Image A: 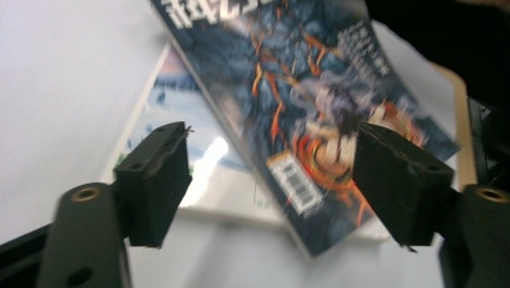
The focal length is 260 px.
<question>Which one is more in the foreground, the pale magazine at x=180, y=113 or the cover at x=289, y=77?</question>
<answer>The pale magazine.</answer>
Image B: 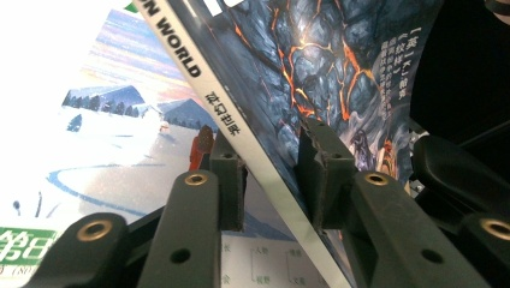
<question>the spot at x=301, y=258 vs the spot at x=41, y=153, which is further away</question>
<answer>The spot at x=301, y=258.</answer>
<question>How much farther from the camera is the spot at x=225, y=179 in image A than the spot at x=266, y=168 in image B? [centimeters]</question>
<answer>8.8 cm.</answer>
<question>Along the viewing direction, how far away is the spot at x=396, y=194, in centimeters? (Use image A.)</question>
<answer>8.1 cm.</answer>
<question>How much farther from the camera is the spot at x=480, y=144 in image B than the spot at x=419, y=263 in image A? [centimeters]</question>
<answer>88.3 cm.</answer>
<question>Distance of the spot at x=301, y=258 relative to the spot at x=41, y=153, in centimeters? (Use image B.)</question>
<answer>14.7 cm.</answer>
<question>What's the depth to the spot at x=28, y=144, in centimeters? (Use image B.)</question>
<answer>12.4 cm.</answer>
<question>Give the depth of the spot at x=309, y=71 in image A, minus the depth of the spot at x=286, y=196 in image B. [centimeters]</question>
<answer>15.4 cm.</answer>
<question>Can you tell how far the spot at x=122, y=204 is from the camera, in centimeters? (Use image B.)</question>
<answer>12.7 cm.</answer>
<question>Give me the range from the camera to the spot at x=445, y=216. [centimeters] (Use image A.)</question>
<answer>7.0 cm.</answer>
